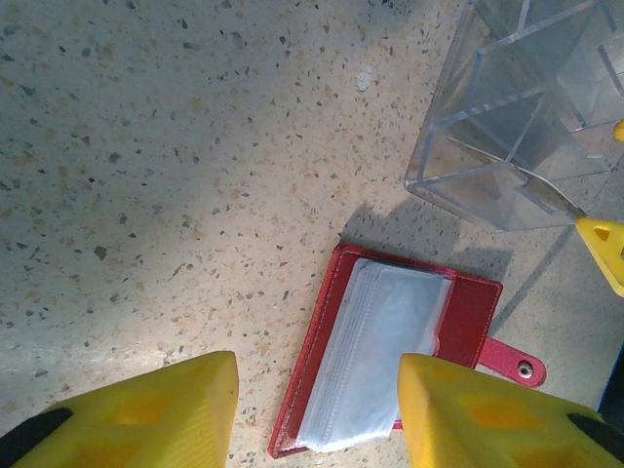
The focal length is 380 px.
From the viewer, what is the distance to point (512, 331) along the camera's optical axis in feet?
1.025

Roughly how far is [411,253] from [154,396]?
0.159 metres

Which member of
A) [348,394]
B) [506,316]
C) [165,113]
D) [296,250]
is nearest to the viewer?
[165,113]

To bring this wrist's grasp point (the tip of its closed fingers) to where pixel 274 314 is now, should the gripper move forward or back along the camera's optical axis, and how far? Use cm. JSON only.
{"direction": "forward", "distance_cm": 6.6}

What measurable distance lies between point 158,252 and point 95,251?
0.061 ft

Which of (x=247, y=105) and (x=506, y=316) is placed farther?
(x=506, y=316)

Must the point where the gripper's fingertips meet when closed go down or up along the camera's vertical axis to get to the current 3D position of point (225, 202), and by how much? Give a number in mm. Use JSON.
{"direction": "up", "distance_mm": 45}

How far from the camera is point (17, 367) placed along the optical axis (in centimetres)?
10.9

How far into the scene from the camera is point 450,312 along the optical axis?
232mm

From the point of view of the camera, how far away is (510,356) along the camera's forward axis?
265 mm

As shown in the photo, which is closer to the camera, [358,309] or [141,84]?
[141,84]

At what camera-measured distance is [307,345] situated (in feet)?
0.552

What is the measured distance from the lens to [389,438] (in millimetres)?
240

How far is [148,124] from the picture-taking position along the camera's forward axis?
0.113m

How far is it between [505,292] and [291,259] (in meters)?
0.204

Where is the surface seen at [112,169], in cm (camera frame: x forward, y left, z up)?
(11.0, 5.8, 1.9)

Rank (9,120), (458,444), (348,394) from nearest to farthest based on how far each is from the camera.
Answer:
(458,444), (9,120), (348,394)

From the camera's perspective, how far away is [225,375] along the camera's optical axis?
83 millimetres

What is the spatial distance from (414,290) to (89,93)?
0.520 feet

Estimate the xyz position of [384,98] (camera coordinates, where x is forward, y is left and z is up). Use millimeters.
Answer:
(165, -32, 59)

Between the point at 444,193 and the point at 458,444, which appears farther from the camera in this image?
the point at 444,193

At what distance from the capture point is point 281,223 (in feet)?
0.492

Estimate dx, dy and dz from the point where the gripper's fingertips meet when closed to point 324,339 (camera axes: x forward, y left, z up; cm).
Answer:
(7.8, -0.4, -1.4)

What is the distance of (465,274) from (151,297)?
0.182 m

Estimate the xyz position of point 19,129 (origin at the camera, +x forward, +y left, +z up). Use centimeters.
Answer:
(9.6, 7.4, 2.7)

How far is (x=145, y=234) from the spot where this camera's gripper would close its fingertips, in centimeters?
7.0

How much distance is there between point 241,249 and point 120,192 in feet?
0.152
